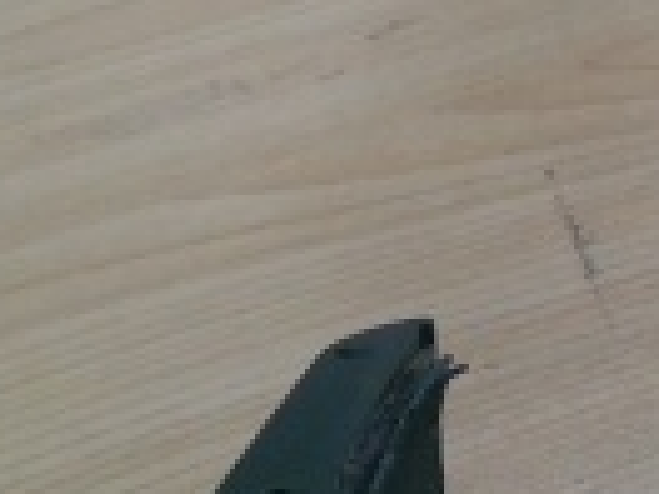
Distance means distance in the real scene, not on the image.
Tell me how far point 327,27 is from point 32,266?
0.275 feet

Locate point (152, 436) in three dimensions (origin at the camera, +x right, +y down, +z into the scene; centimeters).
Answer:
(-3.1, 3.5, 21.2)

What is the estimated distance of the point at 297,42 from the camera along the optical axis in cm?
26.4

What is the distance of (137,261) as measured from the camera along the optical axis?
0.237 meters

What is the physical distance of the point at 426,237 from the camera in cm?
22.3

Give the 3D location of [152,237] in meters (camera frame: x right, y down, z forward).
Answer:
(-0.034, -0.002, 0.240)

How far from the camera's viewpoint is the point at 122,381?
0.221m

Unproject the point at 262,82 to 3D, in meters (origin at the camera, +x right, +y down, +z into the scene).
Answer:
(-0.013, -0.037, 0.260)

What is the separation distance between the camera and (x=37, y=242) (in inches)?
9.73

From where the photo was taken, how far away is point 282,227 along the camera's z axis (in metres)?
0.234

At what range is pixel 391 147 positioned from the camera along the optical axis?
0.239 meters

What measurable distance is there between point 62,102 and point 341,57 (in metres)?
0.064

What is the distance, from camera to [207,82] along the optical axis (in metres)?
0.263

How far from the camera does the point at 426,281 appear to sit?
0.216 metres
